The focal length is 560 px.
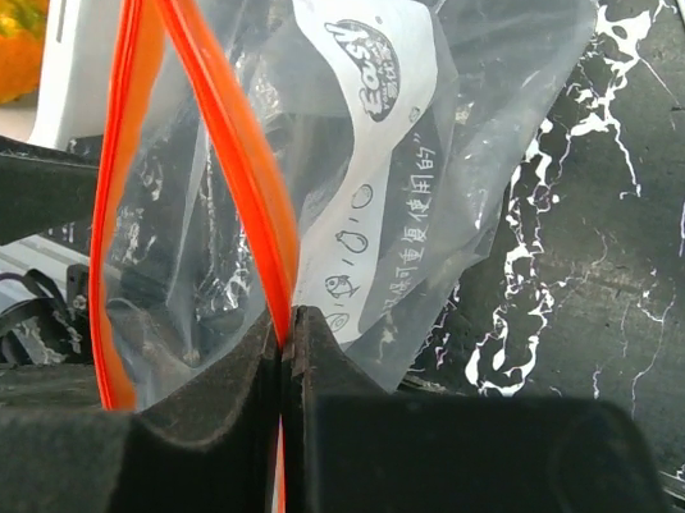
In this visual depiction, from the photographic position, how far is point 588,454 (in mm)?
32

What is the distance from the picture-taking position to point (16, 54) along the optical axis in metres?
0.352

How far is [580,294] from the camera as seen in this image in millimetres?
338

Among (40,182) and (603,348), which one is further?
(603,348)

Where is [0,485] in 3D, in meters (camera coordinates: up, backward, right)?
(-0.013, -0.030, -0.019)

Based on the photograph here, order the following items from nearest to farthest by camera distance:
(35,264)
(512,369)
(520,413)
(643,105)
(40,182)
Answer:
(520,413) < (40,182) < (643,105) < (512,369) < (35,264)

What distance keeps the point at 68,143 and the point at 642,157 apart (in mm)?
328

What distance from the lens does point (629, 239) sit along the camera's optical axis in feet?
1.049

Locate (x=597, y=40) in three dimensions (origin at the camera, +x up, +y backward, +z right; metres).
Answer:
(0.118, -0.306, 0.138)

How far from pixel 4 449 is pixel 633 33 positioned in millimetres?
344

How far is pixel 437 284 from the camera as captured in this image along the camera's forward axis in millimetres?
374

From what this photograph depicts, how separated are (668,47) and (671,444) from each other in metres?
0.223

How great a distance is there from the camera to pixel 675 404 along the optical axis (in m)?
0.326

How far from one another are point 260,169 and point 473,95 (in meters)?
0.243

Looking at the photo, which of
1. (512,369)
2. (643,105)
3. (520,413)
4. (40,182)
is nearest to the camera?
(520,413)

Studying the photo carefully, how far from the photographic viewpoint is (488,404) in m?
0.033

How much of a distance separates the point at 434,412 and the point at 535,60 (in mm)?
323

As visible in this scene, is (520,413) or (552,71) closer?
(520,413)

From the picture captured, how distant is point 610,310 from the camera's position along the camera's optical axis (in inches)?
13.07

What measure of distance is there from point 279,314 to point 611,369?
0.924 ft

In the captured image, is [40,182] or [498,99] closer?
[40,182]

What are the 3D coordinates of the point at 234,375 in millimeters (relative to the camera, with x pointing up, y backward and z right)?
(-21, -96, -19)

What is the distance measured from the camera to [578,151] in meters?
0.323
